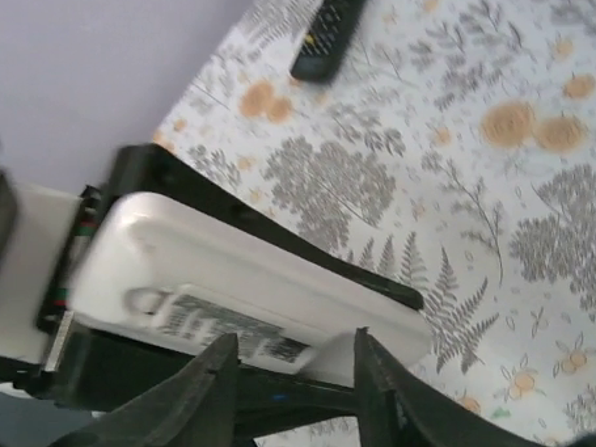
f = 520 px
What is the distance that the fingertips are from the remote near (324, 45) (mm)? 431 millimeters.
